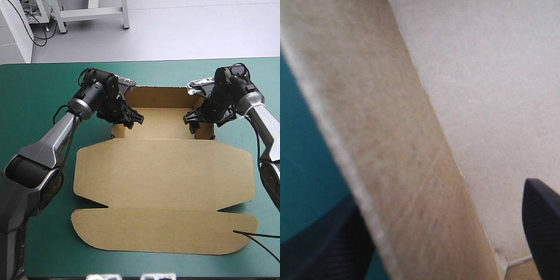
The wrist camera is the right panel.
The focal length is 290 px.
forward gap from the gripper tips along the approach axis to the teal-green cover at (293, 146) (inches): 2
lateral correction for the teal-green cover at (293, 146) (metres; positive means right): -0.09
